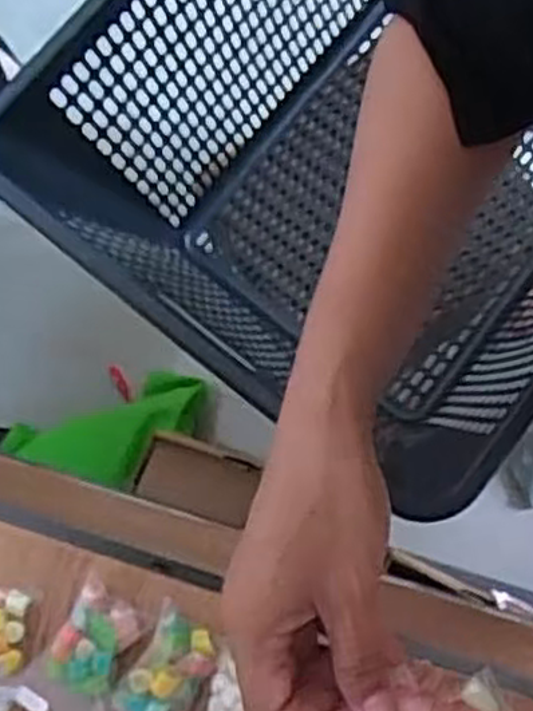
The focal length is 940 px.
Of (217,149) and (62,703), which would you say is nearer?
(62,703)

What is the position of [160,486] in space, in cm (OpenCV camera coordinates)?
(-11.5, 14.1, 110.2)

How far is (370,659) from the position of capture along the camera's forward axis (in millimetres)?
387

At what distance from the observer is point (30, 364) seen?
147.0 cm

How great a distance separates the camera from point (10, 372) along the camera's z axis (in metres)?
1.477

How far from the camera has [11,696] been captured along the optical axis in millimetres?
534

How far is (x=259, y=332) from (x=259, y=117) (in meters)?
0.213

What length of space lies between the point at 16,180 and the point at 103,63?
0.355 feet

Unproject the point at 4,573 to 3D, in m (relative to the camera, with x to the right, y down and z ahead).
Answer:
(-0.138, 0.113, 0.549)

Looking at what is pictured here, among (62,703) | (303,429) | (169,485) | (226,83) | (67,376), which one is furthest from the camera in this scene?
(67,376)

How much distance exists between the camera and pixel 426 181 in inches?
15.95

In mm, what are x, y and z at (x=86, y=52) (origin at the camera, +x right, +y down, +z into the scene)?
(-128, -217, 666)

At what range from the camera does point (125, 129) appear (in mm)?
754

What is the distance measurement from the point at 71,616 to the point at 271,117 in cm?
54.0

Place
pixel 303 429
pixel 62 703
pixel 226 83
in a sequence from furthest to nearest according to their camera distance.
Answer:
pixel 226 83, pixel 62 703, pixel 303 429

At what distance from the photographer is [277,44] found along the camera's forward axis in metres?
0.852

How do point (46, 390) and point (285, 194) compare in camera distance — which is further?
point (46, 390)

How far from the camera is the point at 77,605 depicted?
1.727 feet

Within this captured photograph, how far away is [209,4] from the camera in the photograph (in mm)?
735

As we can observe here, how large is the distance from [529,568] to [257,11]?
31.96 inches

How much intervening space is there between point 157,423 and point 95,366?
256mm

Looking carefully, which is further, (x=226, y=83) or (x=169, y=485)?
(x=169, y=485)

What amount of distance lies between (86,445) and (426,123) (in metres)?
0.886
